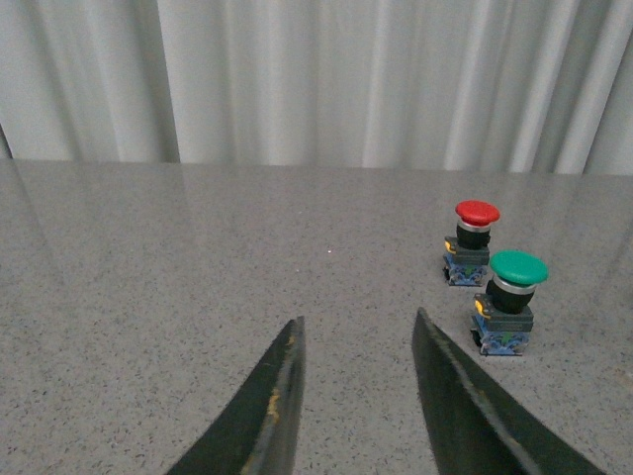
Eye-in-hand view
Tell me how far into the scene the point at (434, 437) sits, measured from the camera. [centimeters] about 8.5 centimeters
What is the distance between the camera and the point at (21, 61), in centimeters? about 60.8 centimeters
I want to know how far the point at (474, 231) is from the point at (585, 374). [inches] about 5.4 inches
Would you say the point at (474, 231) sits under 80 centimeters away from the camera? yes
